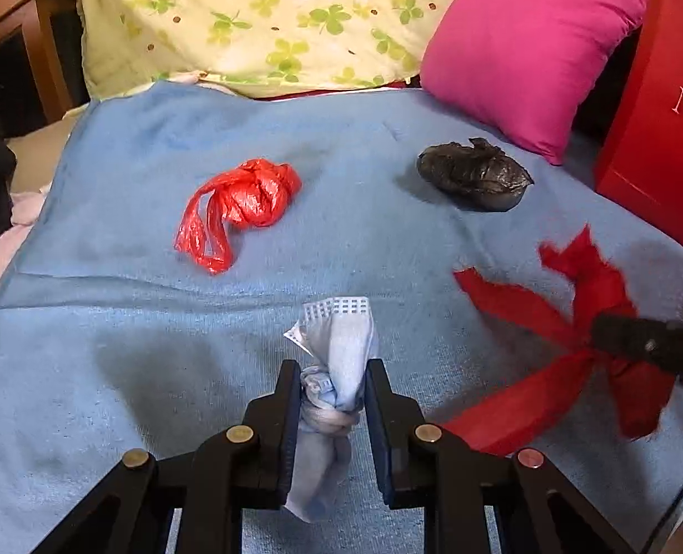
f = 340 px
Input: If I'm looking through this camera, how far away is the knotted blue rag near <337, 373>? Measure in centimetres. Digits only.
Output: 11.0
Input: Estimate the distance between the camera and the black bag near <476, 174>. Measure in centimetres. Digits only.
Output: 26.4
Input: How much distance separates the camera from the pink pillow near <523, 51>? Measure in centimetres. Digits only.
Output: 34.7
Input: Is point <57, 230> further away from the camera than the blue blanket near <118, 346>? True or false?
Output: true
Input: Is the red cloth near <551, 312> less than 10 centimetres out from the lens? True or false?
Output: false
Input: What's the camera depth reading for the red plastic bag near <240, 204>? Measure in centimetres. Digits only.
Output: 26.4
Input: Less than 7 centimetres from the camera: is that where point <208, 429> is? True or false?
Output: false
